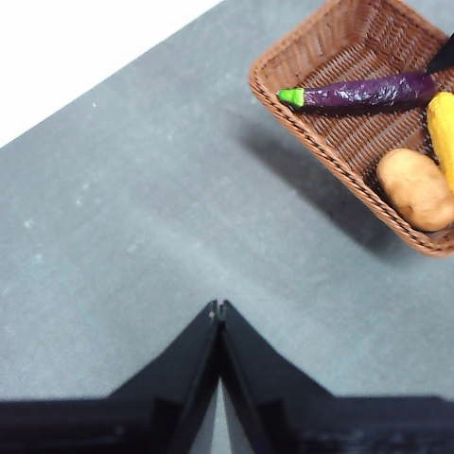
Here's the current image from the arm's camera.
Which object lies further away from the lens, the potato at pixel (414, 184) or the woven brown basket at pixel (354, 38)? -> woven brown basket
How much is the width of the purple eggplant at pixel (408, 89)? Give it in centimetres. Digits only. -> 3.2
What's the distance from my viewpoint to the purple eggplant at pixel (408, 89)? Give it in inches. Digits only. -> 18.8
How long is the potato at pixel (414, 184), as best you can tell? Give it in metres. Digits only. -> 0.094
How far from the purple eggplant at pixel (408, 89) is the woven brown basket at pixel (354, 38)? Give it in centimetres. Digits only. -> 10.6
